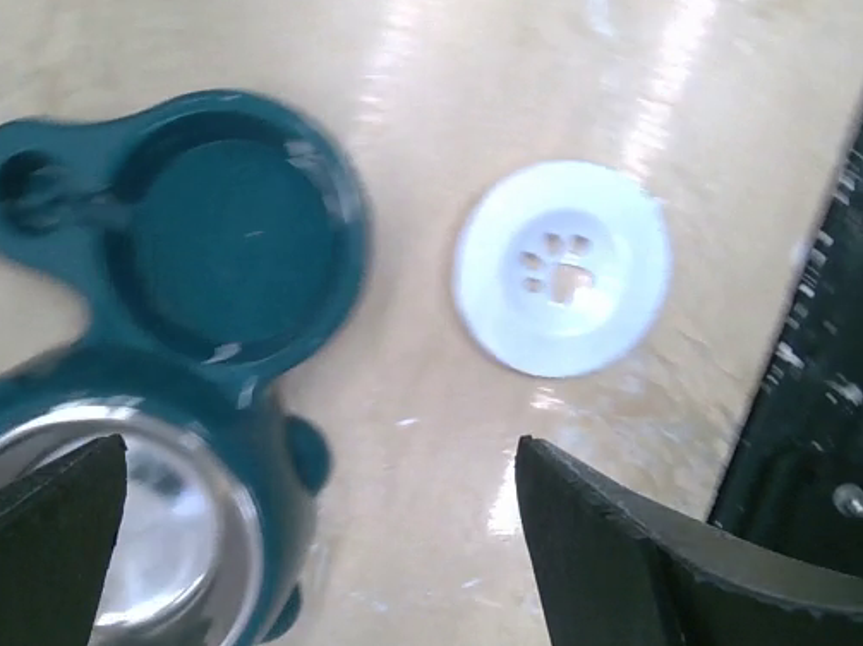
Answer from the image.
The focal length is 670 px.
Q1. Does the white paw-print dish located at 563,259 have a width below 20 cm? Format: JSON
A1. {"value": true}

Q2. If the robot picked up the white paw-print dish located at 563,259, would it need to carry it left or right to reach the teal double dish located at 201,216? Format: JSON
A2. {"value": "left"}

